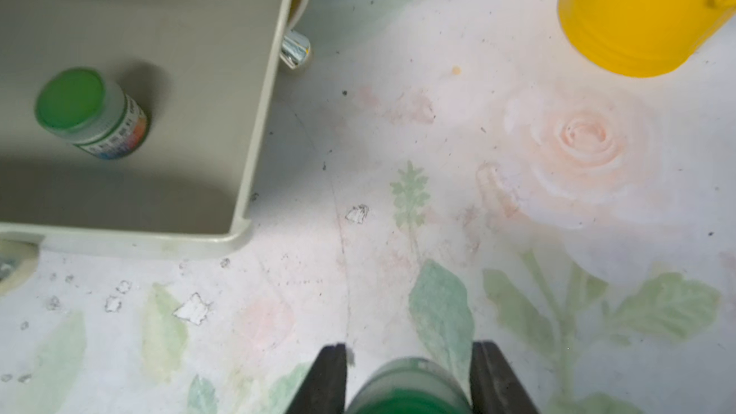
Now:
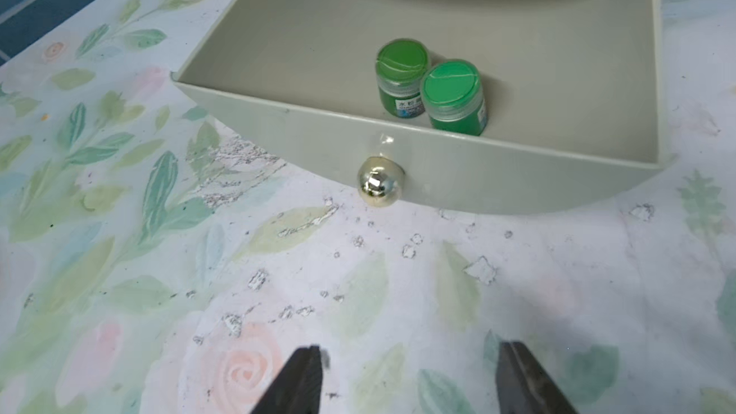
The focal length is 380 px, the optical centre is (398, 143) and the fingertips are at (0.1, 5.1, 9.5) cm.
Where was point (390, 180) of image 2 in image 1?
[1, 262]
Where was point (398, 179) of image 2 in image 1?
[15, 258]
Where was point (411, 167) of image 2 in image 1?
[43, 235]
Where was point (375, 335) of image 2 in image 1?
[67, 412]
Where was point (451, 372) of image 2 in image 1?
out of view
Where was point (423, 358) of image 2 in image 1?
out of view
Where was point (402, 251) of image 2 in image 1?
[106, 304]
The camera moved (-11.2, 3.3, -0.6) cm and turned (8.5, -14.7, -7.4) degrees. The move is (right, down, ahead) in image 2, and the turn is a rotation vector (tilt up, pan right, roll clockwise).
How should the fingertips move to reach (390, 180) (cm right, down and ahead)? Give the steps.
Match in image 1: (1, 262)
Lens distortion: small
With the camera's turn undone = (1, 262) rotated by (-8.5, 14.7, 7.4) degrees = (141, 257)
Disparity in x = 141 - 390 = -249 px
Pixels from centre = 141 - 398 = -257 px
Depth = (focal length * move right - pixels from centre * move ahead) / disparity = (380 * (-11.2) - (-257) * (-0.6)) / (-249) = (-4256 - 154.2) / (-249) = -4410.2 / (-249) = 17.7 cm
Right of the camera = (x - centre x) * depth / focal length = (390 - 398) * 17.7 / 380 = -0.4 cm
Down from the camera = (y - centre y) * depth / focal length = (180 - 143) * 17.7 / 380 = 1.7 cm
From the fingertips = (right, down, depth) - fingertips = (-0.4, 1.7, 17.7) - (0.1, 5.1, 9.5) = (-0.5, -3.4, 8.2) cm
Between the fingers? no
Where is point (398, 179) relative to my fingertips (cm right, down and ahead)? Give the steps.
Match in image 1: (15, 258)
Lens distortion: small
With the camera's turn undone = (15, 258) rotated by (-8.5, 14.7, 7.4) degrees = (151, 256)
Disparity in x = 151 - 398 = -247 px
Pixels from centre = 151 - 398 = -247 px
Depth = (focal length * move right - pixels from centre * move ahead) / disparity = (380 * (-11.2) - (-247) * (-0.6)) / (-247) = (-4256 - 148.2) / (-247) = -4404.2 / (-247) = 17.8 cm
Right of the camera = (x - centre x) * depth / focal length = (398 - 398) * 17.8 / 380 = 0.0 cm
Down from the camera = (y - centre y) * depth / focal length = (179 - 143) * 17.8 / 380 = 1.7 cm
From the fingertips = (right, down, depth) - fingertips = (0.0, 1.7, 17.8) - (0.1, 5.1, 9.5) = (-0.1, -3.4, 8.3) cm
Between the fingers? no
